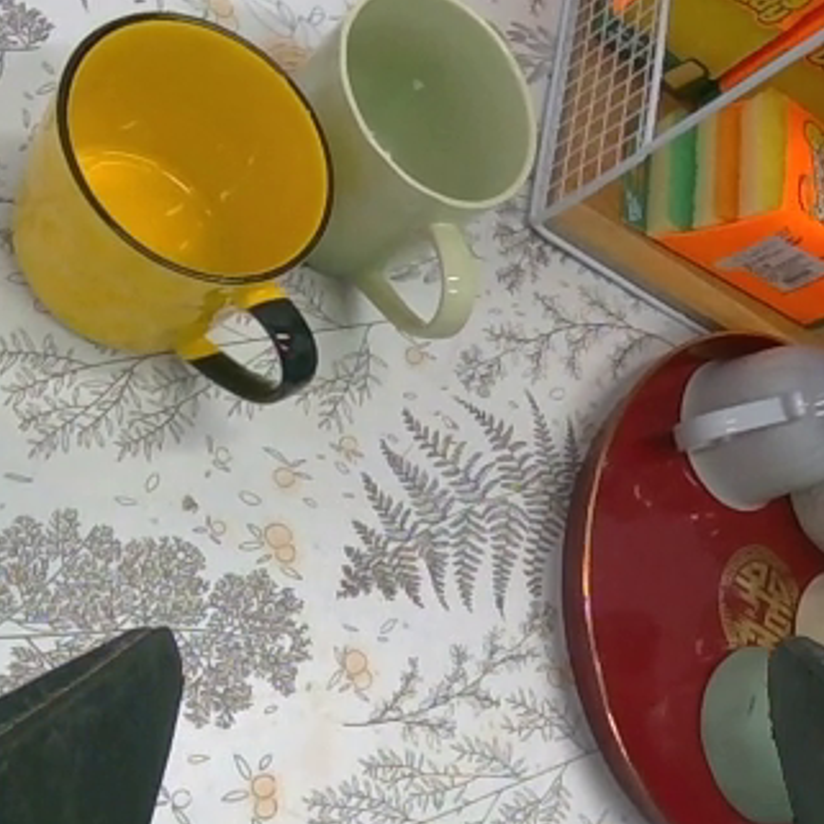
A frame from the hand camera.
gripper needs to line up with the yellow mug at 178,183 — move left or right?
left
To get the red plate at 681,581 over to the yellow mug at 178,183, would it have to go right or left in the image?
left
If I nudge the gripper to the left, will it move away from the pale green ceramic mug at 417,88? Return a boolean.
false
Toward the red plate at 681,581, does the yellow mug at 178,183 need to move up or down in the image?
down
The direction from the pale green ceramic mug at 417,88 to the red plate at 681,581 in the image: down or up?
down
